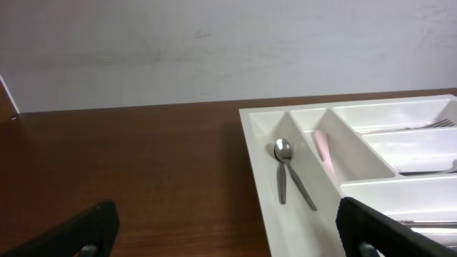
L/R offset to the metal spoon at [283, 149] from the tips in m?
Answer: Right 0.090 m.
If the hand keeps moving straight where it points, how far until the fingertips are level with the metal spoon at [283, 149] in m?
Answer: 0.263 m.
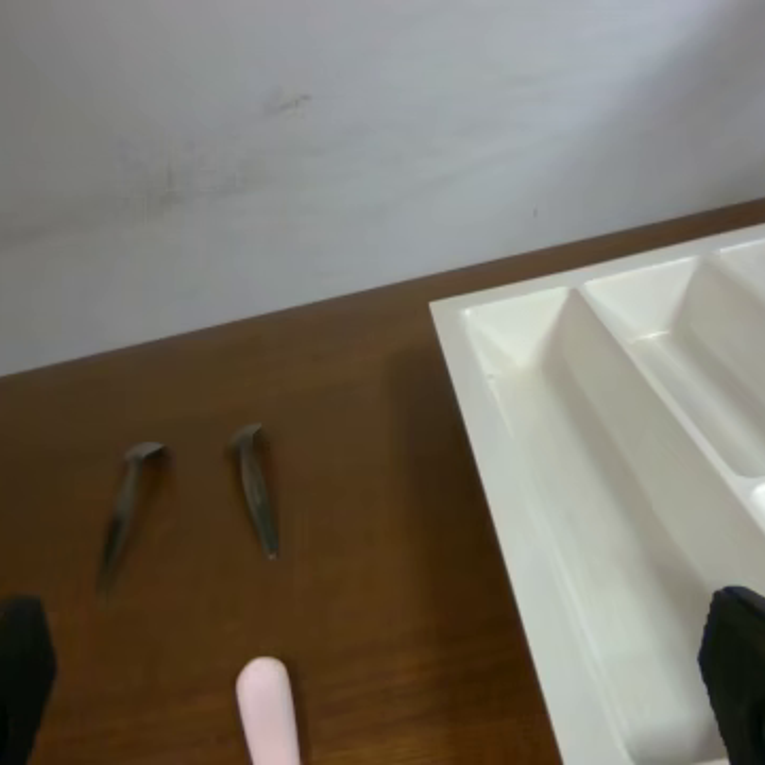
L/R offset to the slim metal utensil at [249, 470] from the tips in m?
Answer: Left 0.081 m.
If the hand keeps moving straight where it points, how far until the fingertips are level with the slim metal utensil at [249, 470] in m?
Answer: 0.283 m.
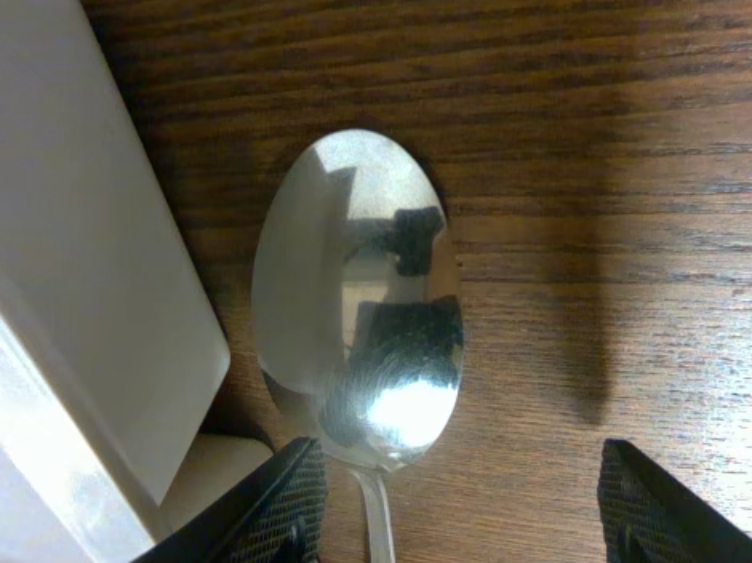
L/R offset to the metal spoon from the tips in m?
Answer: Left 0.018 m.
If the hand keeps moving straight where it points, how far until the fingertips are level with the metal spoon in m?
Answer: 0.013 m.
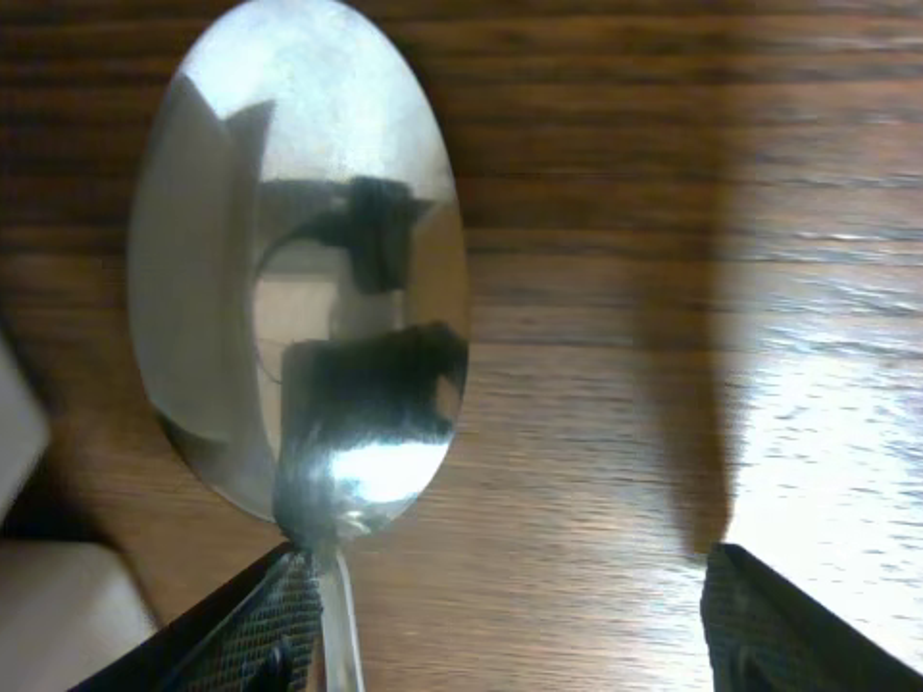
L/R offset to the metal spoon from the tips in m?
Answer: Left 0.023 m.
